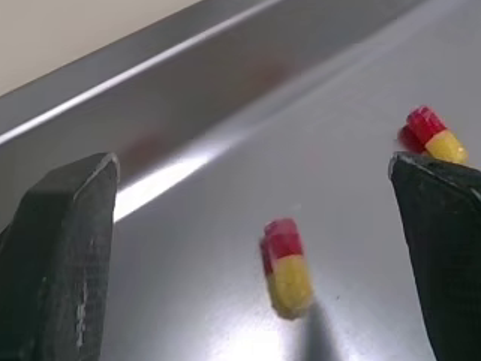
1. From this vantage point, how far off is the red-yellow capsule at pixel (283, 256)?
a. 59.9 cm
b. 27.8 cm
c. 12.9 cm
c
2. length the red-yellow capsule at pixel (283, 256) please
2.2 cm
